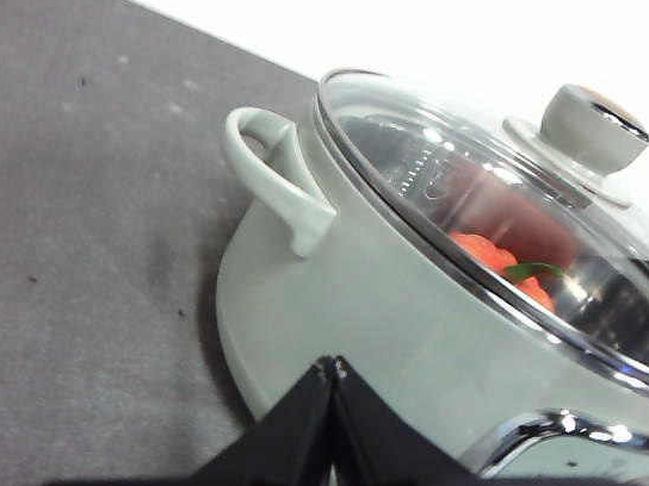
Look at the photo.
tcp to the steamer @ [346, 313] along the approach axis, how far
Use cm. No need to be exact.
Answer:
7
